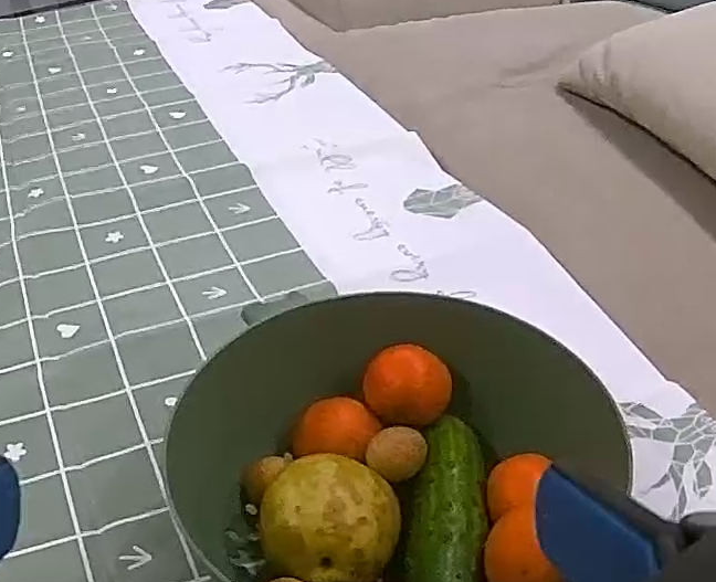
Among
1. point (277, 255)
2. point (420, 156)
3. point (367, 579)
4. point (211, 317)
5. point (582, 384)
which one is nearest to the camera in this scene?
point (367, 579)

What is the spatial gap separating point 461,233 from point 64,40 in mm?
615

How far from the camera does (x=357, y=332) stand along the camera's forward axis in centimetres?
41.7

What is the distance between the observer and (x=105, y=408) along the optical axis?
457mm

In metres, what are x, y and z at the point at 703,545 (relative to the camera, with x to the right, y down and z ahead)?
(0.040, 0.029, 0.085)

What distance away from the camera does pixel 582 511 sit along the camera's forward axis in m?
0.12

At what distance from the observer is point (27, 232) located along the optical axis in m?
0.60

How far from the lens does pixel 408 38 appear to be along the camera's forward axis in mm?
915

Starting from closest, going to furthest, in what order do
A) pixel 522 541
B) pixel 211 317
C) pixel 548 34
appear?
pixel 522 541
pixel 211 317
pixel 548 34

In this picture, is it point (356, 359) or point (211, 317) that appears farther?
point (211, 317)

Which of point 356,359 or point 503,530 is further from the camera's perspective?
point 356,359

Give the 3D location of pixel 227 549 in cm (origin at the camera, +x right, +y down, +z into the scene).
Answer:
(-5.9, 12.1, 36.9)

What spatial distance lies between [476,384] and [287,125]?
0.41 m

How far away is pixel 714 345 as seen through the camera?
0.52 m

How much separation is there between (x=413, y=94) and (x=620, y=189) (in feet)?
0.80

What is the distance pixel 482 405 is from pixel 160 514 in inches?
6.74

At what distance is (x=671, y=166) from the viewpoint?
2.193 feet

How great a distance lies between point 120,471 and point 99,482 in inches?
0.51

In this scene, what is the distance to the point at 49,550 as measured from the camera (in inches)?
14.86

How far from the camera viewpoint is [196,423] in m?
0.36

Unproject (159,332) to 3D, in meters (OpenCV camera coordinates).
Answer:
(-0.124, 0.027, 0.511)

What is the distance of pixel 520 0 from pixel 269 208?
63.7 centimetres

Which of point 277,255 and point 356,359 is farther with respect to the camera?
point 277,255
